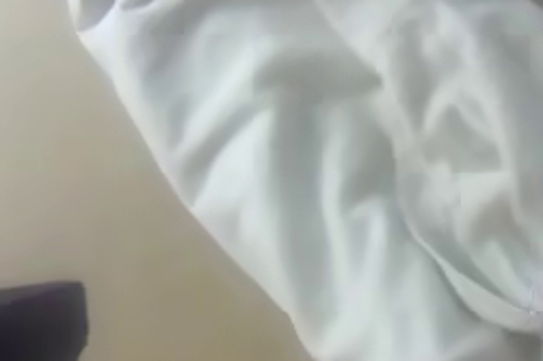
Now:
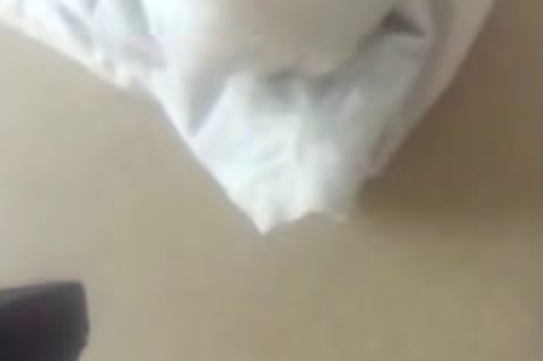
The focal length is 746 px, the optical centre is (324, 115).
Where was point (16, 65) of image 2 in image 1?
[203, 288]
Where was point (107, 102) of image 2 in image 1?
out of view
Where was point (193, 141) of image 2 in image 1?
out of view
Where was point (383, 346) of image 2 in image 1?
out of view
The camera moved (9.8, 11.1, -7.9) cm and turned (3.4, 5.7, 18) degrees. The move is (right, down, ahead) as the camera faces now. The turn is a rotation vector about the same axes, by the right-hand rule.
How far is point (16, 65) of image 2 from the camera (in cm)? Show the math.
In image 1: (203, 288)
Lens distortion: too large to triangulate
Estimated depth ≈ 32.1 cm
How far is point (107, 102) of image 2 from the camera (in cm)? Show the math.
In image 1: out of view, so can't triangulate
Estimated depth ≈ 31.4 cm
